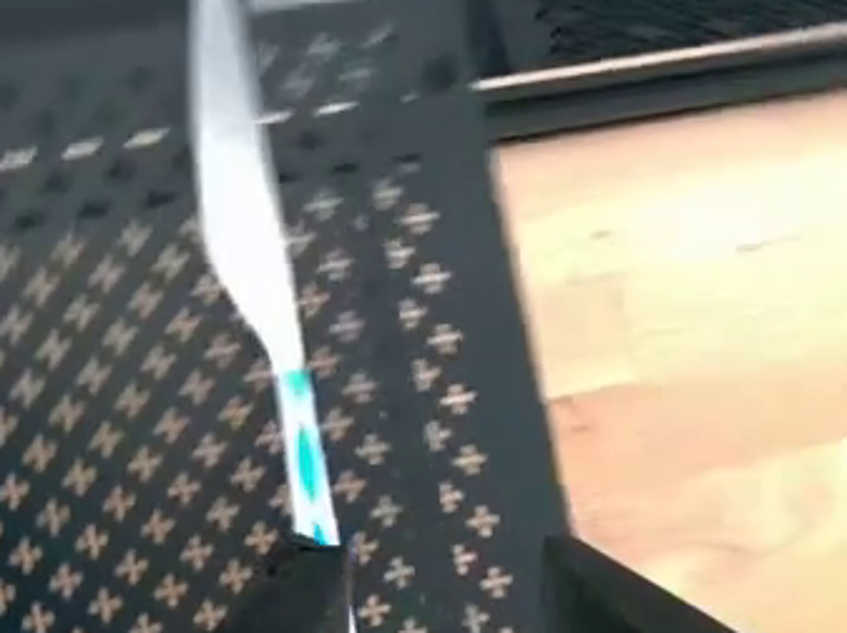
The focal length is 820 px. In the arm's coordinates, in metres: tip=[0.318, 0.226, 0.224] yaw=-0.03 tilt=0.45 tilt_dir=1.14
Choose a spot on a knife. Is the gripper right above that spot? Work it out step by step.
Knife: at (260, 290)
Spot straight below the gripper: (339, 522)
Error right in the picture ~ -0.020 m
Error up in the picture ~ 0.057 m
Picture right, in the arm's axes = (cos(yaw), sin(yaw)) = (cos(-0.03), sin(-0.03)) = (1.000, -0.030)
Picture up, in the arm's axes = (-sin(yaw), cos(yaw)) = (0.030, 1.000)
Move = error right * picture right + error up * picture up = -0.020 * (1.000, -0.030) + 0.057 * (0.030, 1.000) = (-0.018, 0.058) m
New position = tip + move = (0.318, 0.226) + (-0.018, 0.058) = (0.300, 0.284) m
Distance to move = sqrt((-0.018)**2 + 0.058**2) = 0.061 m
Lined up (within 0.02 m)? 0.061 >= 0.02, so no
